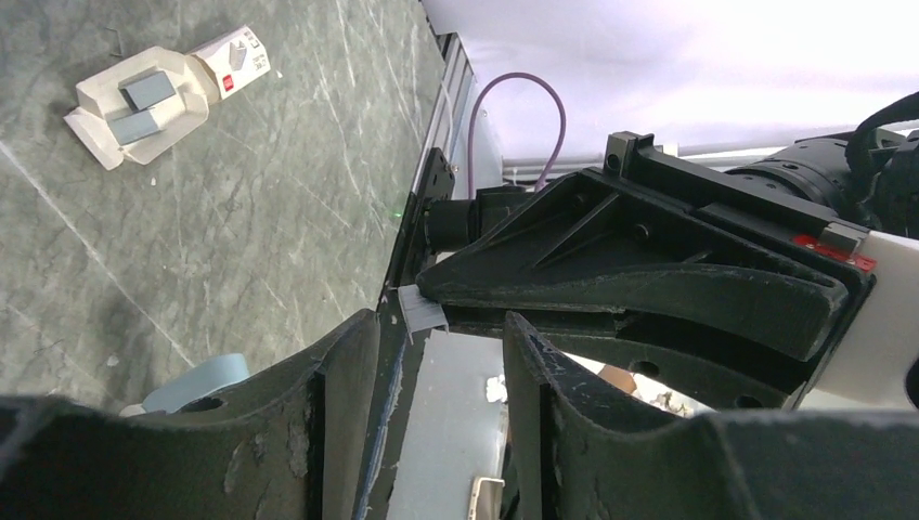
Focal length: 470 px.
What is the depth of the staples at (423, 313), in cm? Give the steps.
Actual span ≈ 1.4 cm
Endpoints: (419, 289), (426, 328)
Span in pixels = √((426 - 419)² + (328 - 289)²) = 40 px
Distance = focal length × actual span / span in pixels = 470 × 1.4 / 40 = 16.4 cm
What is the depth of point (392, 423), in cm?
50.1
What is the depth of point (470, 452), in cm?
73.7
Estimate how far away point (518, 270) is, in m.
0.162
